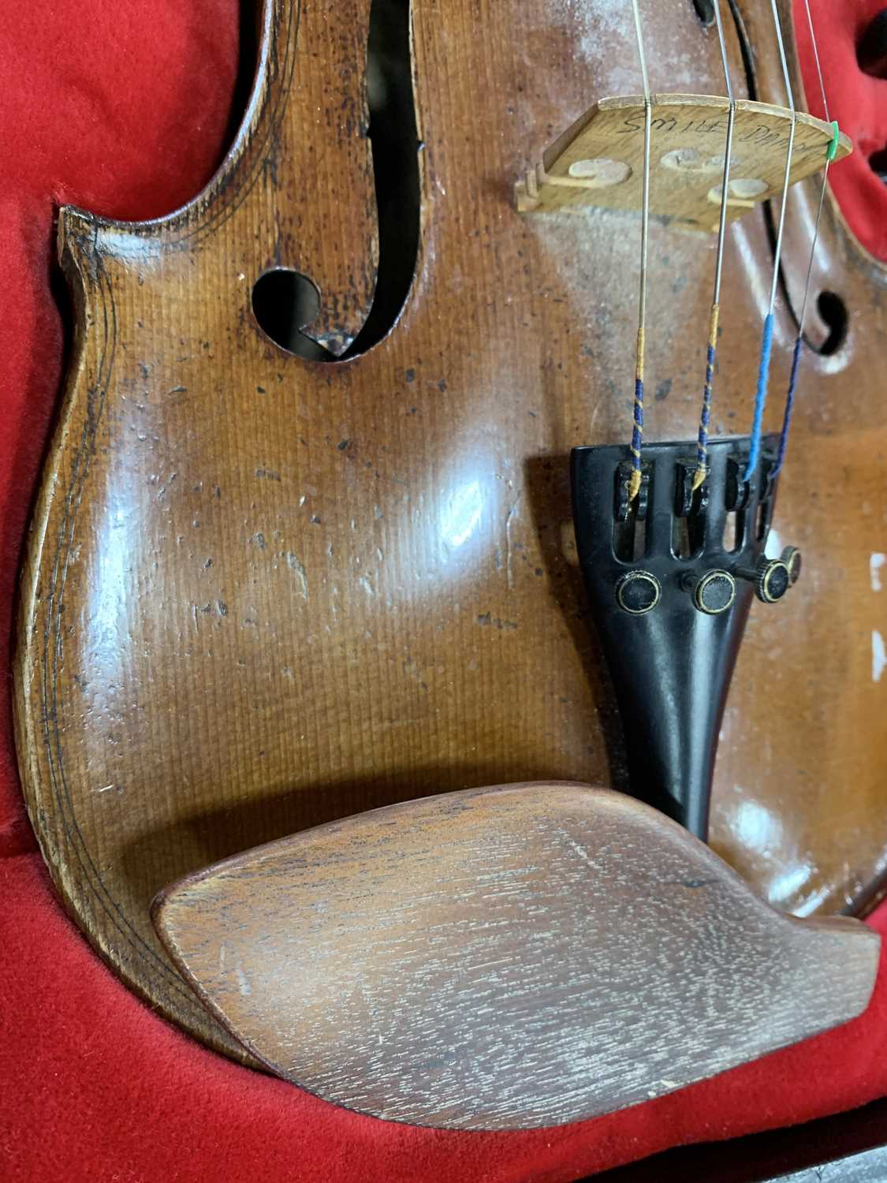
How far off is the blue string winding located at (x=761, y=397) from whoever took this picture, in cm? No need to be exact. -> 21 centimetres
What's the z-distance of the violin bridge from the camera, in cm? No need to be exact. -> 20 centimetres
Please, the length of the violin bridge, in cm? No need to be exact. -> 5 centimetres
